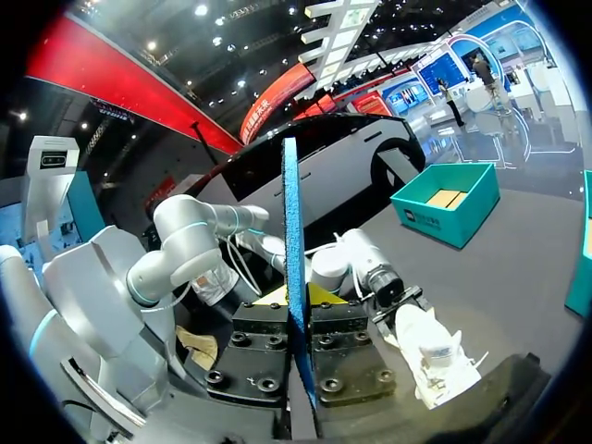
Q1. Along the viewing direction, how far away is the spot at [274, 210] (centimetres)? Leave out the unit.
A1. 270.4

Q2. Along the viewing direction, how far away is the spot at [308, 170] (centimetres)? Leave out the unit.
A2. 263.2

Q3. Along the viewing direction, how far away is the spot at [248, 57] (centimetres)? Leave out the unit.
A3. 436.6

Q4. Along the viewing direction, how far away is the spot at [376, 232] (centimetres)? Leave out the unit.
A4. 87.9

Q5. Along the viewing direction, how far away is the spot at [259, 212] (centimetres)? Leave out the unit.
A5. 76.0

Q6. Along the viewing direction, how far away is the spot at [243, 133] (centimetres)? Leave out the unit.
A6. 606.6

